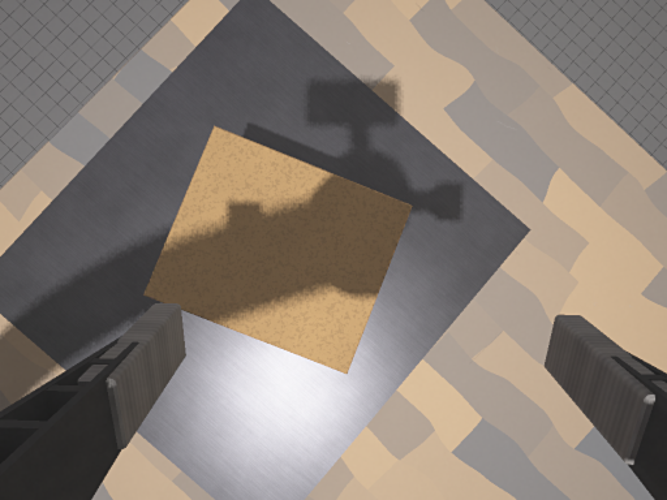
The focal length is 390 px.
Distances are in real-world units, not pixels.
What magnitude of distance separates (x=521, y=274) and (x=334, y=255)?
18.5cm

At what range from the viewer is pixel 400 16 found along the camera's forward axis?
0.33 metres

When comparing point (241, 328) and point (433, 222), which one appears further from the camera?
point (433, 222)

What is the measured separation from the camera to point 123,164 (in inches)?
12.41

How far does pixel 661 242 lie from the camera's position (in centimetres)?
33.3

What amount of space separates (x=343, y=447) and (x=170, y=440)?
0.449ft

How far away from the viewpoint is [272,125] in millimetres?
321

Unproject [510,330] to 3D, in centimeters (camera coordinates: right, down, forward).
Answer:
(14.6, 6.6, 32.5)

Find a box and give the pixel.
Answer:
(279, 250)

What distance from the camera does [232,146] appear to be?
0.758 feet

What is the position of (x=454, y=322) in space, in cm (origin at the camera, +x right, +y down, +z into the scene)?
(9.9, 6.0, 32.4)

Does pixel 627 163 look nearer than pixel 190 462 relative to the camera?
No

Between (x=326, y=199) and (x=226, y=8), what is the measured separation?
21.2 cm

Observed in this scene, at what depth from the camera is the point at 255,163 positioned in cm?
23.1

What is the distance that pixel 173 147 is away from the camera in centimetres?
31.7

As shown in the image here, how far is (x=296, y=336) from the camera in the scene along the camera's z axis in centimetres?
22.9

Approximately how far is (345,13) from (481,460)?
1.269ft

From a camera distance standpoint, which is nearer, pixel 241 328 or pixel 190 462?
pixel 241 328
